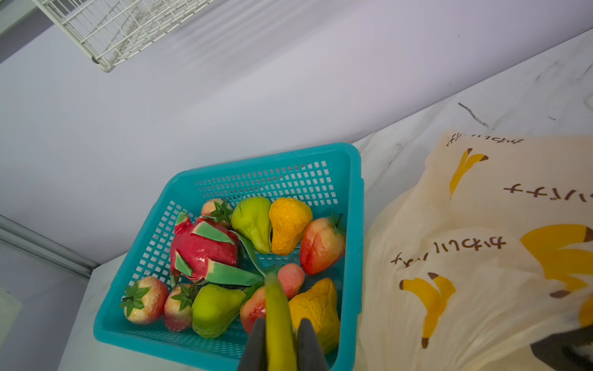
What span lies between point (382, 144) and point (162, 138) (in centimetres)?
38.3

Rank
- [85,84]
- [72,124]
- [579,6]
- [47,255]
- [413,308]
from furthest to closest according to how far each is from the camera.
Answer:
[47,255] → [579,6] → [72,124] → [85,84] → [413,308]

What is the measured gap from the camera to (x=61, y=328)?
502 millimetres

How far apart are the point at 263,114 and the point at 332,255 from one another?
248 mm

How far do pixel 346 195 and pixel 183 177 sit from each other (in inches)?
11.31

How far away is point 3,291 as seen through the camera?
0.34m

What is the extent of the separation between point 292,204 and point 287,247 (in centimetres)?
6.2

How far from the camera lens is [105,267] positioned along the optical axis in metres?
0.56

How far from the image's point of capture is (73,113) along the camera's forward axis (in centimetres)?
37.5

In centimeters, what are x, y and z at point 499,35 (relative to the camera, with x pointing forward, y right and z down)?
(43.0, 32.7, -22.6)

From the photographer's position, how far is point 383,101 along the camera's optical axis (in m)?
0.47

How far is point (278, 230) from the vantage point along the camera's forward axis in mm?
382

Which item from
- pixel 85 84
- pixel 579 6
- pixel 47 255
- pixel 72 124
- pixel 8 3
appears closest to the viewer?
pixel 8 3

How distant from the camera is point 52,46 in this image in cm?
31.7

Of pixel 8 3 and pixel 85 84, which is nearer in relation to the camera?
pixel 8 3

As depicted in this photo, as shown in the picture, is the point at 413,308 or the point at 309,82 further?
the point at 309,82

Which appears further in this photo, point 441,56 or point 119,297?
point 441,56

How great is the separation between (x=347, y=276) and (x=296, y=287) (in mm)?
114

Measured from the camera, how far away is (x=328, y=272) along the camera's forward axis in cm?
35.5

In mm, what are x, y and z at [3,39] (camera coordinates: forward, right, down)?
(301, -367, -170)

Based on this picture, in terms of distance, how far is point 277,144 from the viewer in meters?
0.48

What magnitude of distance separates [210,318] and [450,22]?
1.726 feet

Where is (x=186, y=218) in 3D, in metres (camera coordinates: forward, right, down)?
(0.400, -0.177, 0.050)
